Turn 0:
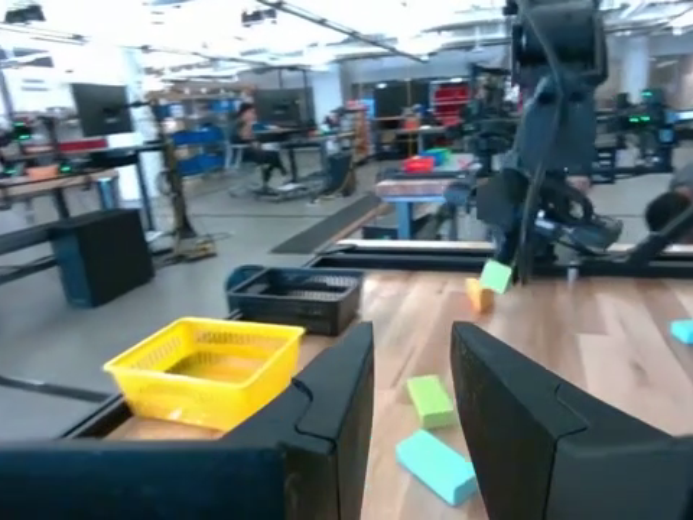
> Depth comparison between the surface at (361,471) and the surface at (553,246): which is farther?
the surface at (553,246)
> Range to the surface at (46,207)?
3.86 m
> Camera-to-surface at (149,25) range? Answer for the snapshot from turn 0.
4.91 m
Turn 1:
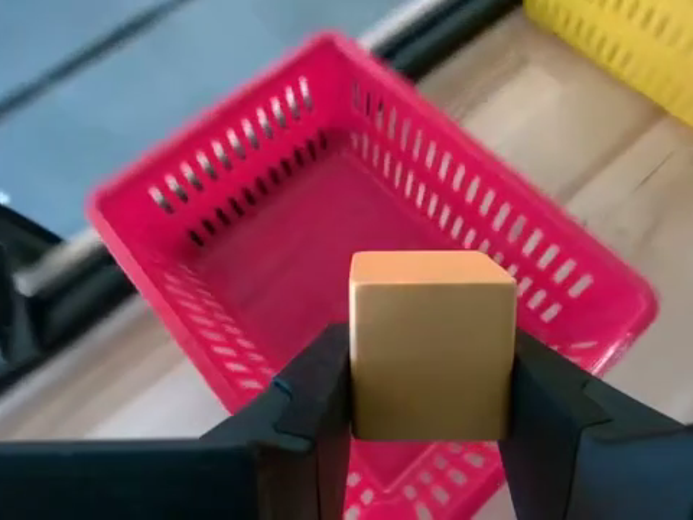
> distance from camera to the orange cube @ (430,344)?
0.08 m
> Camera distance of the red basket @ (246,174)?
0.20 m
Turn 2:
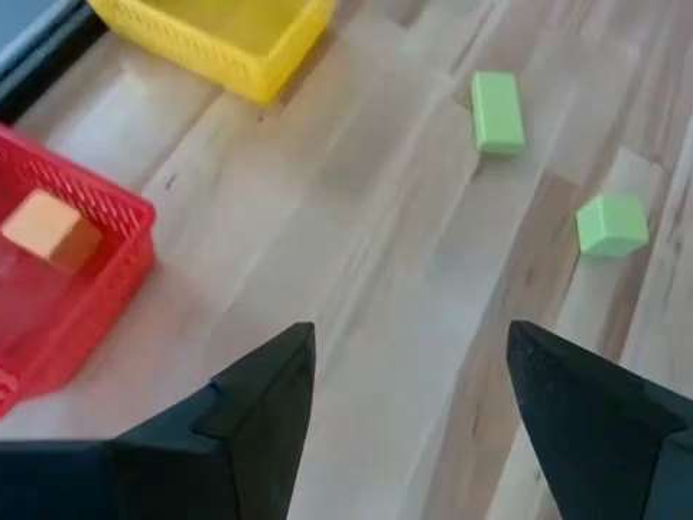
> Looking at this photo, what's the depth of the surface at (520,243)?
0.30 m
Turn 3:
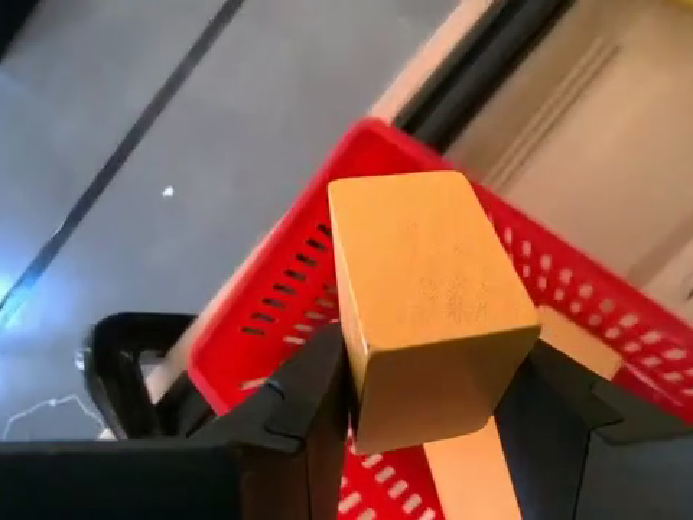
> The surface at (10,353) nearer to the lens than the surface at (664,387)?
nope
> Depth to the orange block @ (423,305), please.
0.07 m
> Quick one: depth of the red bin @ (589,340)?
0.13 m
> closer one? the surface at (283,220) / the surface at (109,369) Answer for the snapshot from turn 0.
the surface at (109,369)
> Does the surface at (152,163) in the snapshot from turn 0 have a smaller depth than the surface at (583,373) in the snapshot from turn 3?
nope
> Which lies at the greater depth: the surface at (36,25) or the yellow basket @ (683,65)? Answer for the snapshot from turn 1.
the surface at (36,25)
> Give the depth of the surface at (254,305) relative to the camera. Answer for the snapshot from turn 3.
0.18 m
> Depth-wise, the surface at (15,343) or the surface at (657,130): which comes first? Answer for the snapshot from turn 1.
the surface at (15,343)
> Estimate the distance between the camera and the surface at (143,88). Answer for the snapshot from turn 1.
1.03 m
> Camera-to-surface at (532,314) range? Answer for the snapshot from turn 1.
0.18 m
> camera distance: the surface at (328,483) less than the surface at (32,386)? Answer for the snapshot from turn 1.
yep
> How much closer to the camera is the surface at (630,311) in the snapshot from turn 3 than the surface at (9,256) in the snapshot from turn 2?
0.15 m
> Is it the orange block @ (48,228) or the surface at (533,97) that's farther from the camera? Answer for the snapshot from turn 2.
the surface at (533,97)
